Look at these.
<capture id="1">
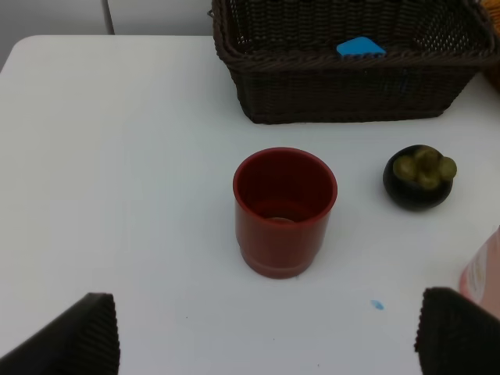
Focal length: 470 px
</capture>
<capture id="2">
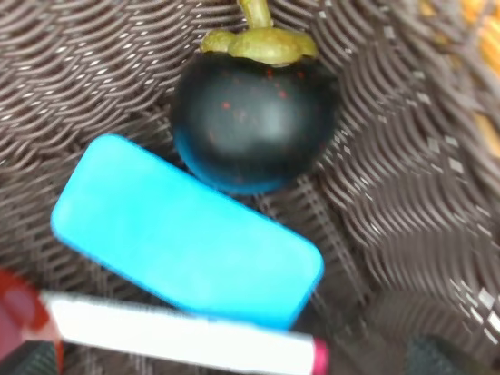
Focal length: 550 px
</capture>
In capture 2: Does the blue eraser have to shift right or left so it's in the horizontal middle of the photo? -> Right.
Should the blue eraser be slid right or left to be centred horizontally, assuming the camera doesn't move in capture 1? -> Left.
